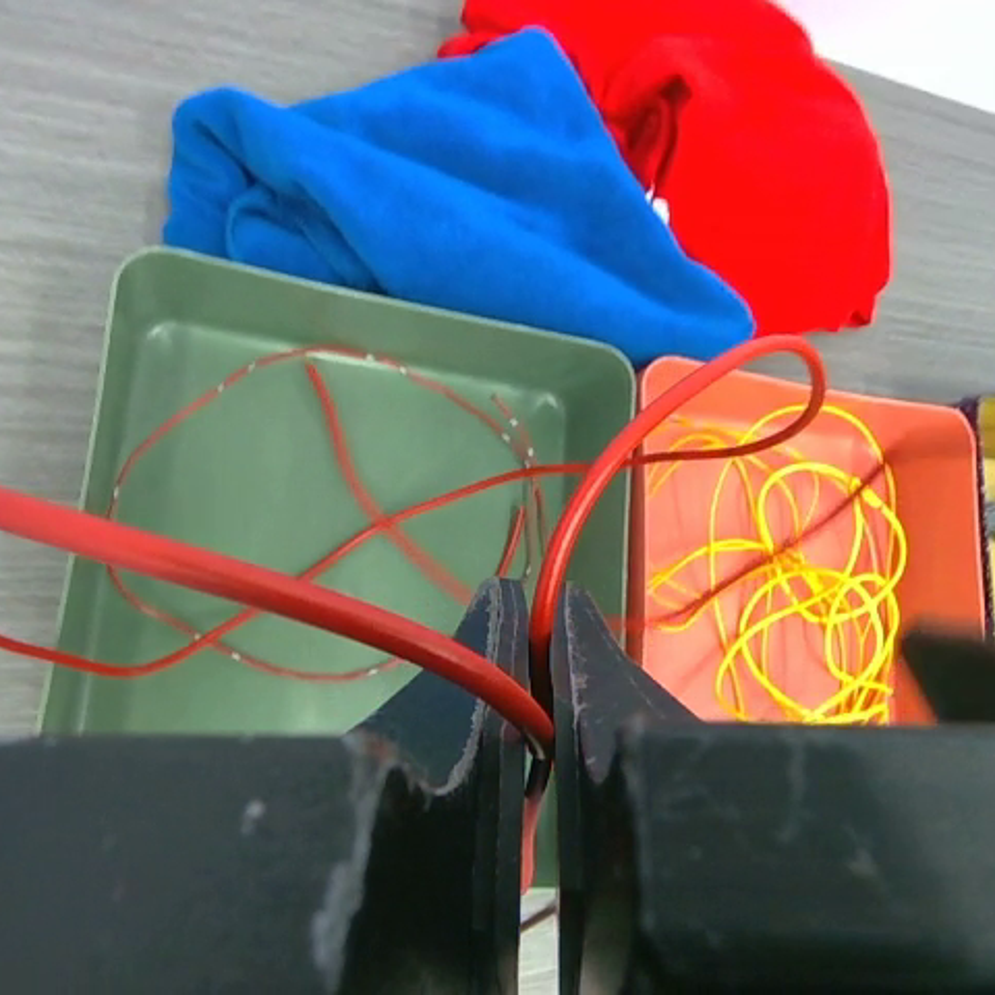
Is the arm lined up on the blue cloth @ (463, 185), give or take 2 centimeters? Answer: No.
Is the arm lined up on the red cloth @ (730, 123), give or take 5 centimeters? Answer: No.
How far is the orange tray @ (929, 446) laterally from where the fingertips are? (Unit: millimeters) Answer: Probably 191 millimeters right.
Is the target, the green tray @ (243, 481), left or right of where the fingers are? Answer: That's left.
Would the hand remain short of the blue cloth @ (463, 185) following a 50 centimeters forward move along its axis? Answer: No.
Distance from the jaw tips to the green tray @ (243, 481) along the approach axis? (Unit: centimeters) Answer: 12.2 centimeters forward.
